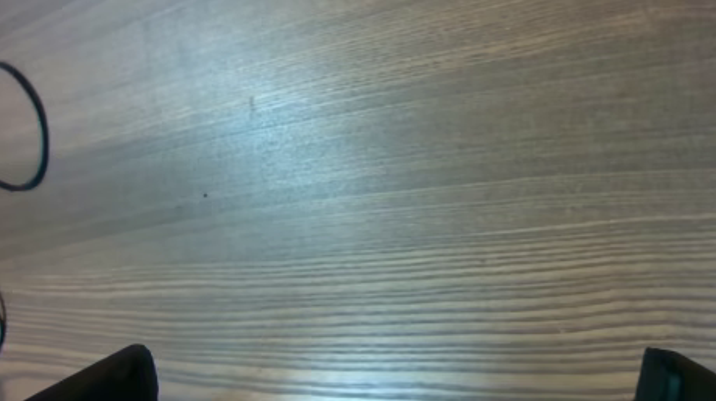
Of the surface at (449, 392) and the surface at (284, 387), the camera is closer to the surface at (449, 392).
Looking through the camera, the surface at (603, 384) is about thirteen inches away.
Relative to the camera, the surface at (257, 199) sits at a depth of seventeen inches.
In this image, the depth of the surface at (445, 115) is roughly fourteen inches.
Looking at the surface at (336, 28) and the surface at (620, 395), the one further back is the surface at (336, 28).
